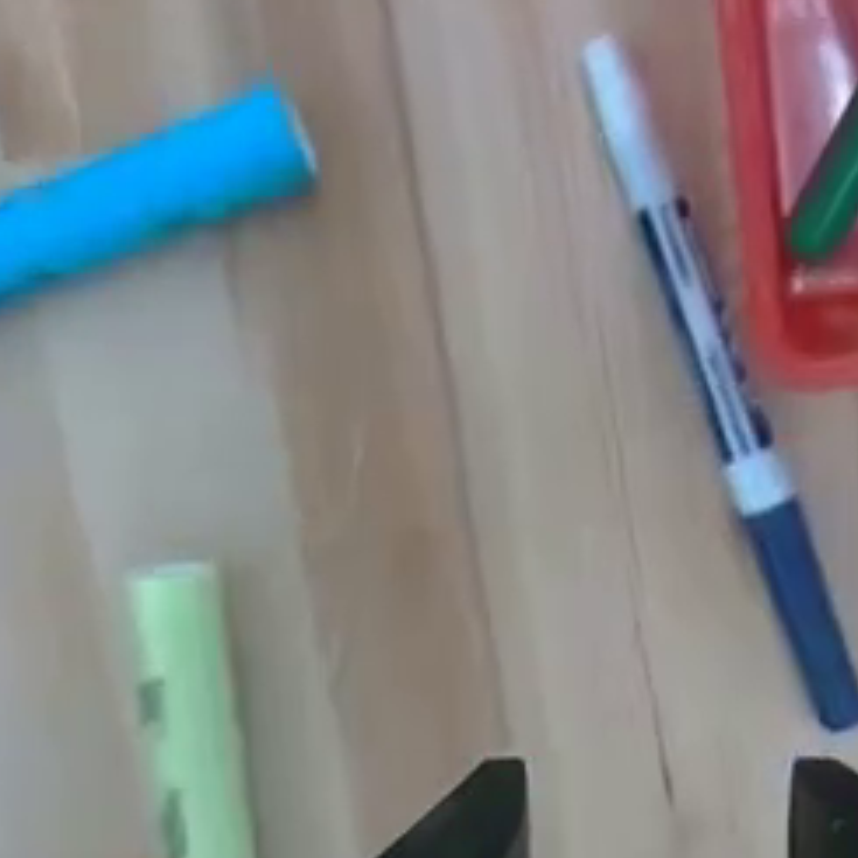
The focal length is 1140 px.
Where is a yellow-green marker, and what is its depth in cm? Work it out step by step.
Location: (194, 810)
Opposite edges: (155, 783), (245, 771)
Apparent size = sqrt((245 - 155)^2 + (783 - 771)^2) = 91 px
Real size ≈ 1.7 cm
Distance = focal length * real size / apparent size = 1140 * 1.7 / 91 = 21.3 cm
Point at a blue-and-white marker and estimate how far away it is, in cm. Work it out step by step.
Location: (726, 404)
Opposite edges: (599, 39), (847, 728)
Apparent size = sqrt((847 - 599)^2 + (728 - 39)^2) = 732 px
Real size ≈ 13.7 cm
Distance = focal length * real size / apparent size = 1140 * 13.7 / 732 = 21.3 cm
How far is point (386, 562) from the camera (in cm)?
22.8
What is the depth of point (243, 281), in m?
0.219
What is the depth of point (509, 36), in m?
0.210
